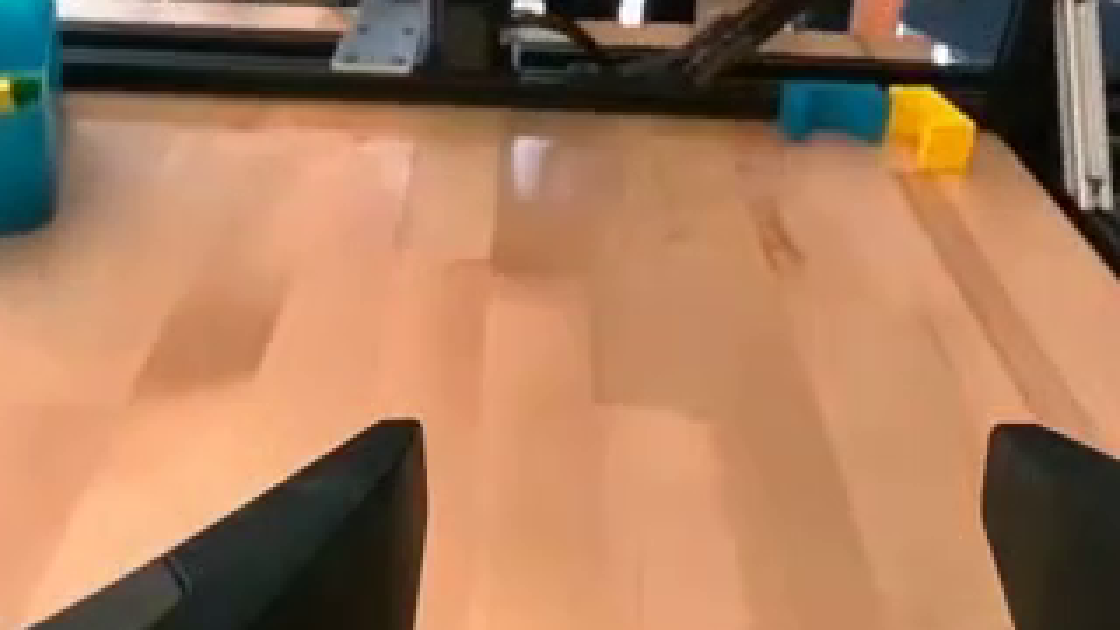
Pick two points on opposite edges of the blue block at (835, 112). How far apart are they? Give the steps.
True size ≈ 6.9 cm
Edge pixels: (778, 112), (887, 112)
Apparent size = 887 − 778 = 109 px
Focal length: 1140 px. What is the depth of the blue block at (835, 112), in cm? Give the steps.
Distance = focal length × true size ÷ apparent size = 1140 × 6.9 ÷ 109 = 72.2 cm
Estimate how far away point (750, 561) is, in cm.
39.9
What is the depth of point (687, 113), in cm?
73.3
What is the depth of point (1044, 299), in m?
0.568
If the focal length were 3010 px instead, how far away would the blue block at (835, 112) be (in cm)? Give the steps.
Distance = focal length × true size ÷ apparent size = 3010 × 6.9 ÷ 109 = 190.5 cm
